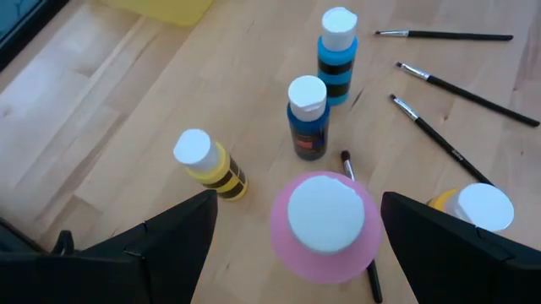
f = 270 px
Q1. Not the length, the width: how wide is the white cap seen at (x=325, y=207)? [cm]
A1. About 2.7cm.

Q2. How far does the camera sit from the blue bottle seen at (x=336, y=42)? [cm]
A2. I'd say 21.6cm.

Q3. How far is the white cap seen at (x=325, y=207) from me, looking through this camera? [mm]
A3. The white cap seen at (x=325, y=207) sits about 98mm away.

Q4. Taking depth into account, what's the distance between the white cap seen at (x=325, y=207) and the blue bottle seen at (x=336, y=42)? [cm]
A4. Straight line: 16.3cm.

